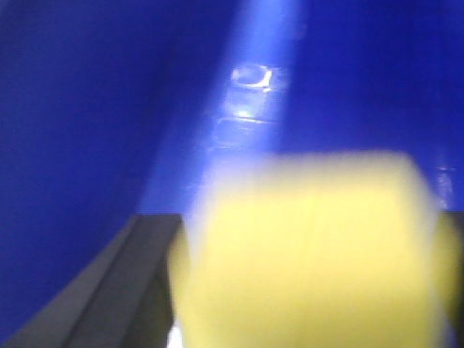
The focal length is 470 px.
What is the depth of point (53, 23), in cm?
25.1
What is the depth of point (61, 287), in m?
0.28
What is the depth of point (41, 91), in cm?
24.5
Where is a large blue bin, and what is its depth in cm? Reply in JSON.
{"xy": [174, 39], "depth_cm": 42.5}
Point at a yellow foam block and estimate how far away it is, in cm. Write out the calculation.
Location: (315, 266)
Edge pixels: (171, 256), (457, 256)
Apparent size = 457 - 171 = 286 px
True size ≈ 6.0 cm
Depth = focal length * true size / apparent size = 470 * 6.0 / 286 = 9.9 cm
